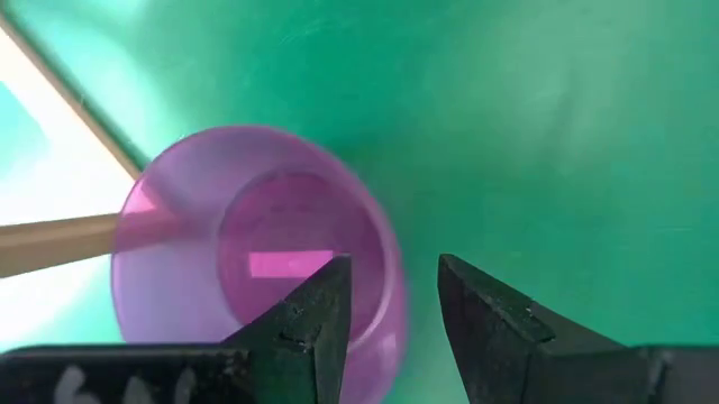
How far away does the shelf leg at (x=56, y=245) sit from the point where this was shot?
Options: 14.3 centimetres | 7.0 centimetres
14.3 centimetres

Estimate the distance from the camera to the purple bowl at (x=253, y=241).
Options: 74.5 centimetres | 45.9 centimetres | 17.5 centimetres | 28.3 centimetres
17.5 centimetres

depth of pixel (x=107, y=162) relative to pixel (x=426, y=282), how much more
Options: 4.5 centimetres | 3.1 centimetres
3.1 centimetres

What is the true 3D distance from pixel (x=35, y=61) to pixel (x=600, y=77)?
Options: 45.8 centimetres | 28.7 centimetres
28.7 centimetres

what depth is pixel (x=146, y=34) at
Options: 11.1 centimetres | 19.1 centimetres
19.1 centimetres

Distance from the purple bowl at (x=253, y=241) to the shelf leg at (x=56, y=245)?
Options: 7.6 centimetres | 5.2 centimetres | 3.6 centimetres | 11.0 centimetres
7.6 centimetres

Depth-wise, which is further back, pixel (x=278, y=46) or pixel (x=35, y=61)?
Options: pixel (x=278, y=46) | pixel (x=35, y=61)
pixel (x=35, y=61)

